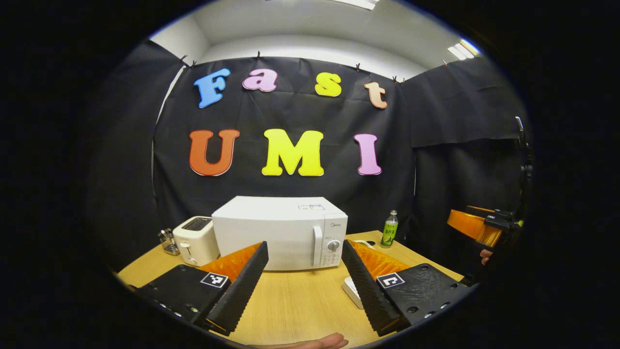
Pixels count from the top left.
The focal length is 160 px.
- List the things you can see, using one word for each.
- Microwave, toaster, bottle, table, letters, curtain, gripper, hand
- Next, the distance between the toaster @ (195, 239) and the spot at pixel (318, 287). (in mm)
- It's about 417 millimeters.
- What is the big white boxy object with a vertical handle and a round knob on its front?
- It is a microwave oven.
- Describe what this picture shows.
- A fisheye view shows two black and orange gripper jaws in front of a wooden table with kitchen appliances and a bottle, with colorful letters on a black curtain behind.
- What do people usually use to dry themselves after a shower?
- A towel
